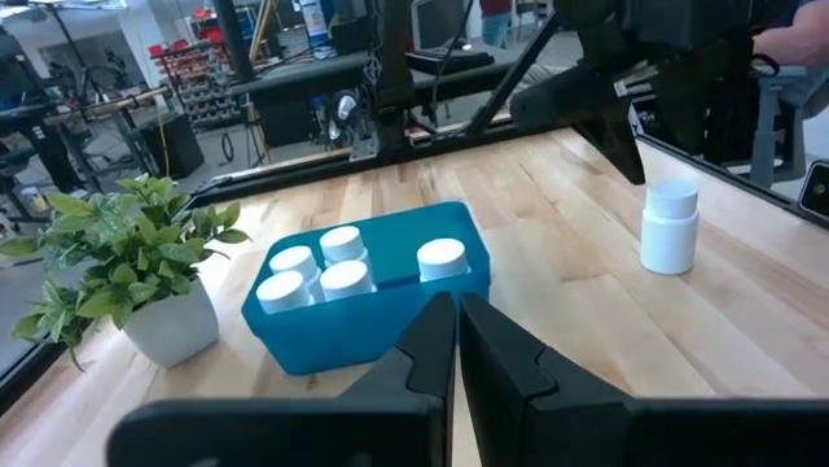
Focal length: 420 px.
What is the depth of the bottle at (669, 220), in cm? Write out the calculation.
Real size ≈ 7.7 cm
Edge pixels: (667, 274), (672, 181)
Size in the image = sqrt((672 - 667)^2 + (274 - 181)^2) = 93 px
Distance from the camera = focal length * real size / size in the image = 420 * 7.7 / 93 = 34.8 cm
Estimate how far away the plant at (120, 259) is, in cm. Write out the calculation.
Real size ≈ 9.5 cm
Edge pixels: (92, 195), (142, 307)
Size in the image = sqrt((142 - 92)^2 + (307 - 195)^2) = 123 px
Distance from the camera = focal length * real size / size in the image = 420 * 9.5 / 123 = 32.4 cm
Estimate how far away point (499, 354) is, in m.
0.071
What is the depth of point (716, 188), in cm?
45.9
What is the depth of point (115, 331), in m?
0.444
